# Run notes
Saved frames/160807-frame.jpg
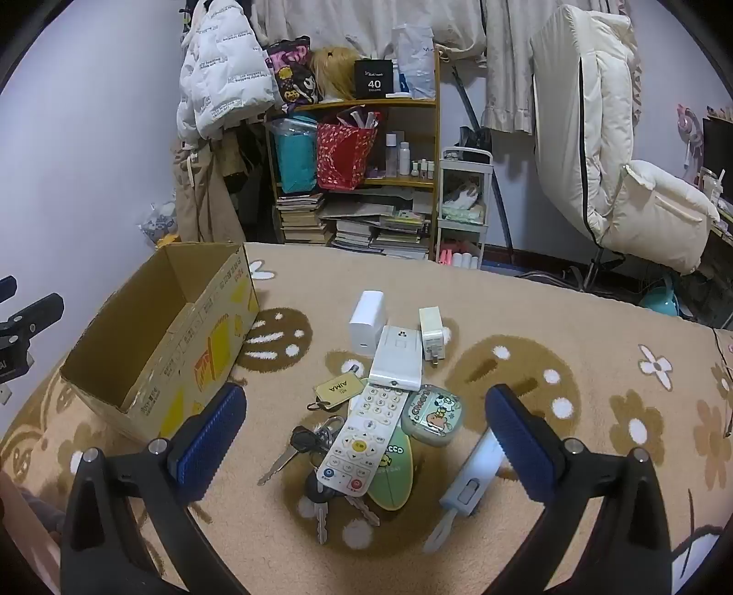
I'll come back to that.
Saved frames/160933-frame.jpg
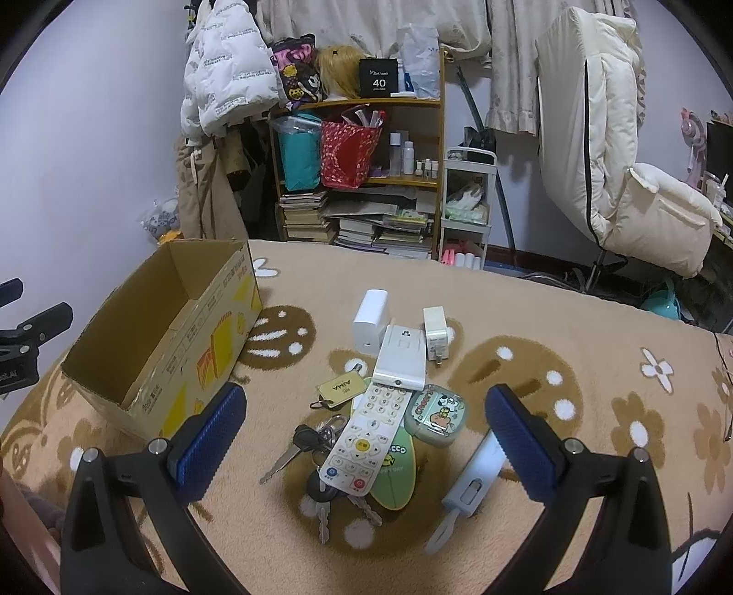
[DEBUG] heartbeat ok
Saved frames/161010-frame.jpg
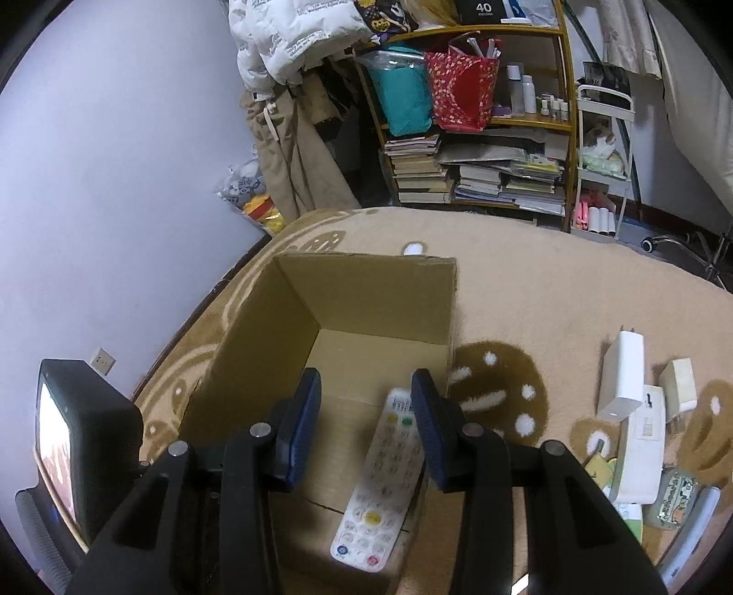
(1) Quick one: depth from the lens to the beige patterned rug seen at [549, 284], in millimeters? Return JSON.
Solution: {"result_mm": 260}
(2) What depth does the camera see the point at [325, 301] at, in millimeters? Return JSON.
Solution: {"result_mm": 249}
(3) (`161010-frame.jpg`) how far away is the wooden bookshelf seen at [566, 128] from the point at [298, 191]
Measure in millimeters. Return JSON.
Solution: {"result_mm": 980}
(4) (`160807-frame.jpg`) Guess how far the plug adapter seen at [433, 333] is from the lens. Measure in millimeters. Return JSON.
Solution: {"result_mm": 293}
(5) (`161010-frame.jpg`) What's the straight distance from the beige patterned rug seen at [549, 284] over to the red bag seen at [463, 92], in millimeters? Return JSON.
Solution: {"result_mm": 653}
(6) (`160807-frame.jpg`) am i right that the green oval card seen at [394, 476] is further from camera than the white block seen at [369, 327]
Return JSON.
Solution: {"result": false}
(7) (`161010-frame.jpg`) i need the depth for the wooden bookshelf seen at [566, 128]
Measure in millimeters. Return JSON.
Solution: {"result_mm": 564}
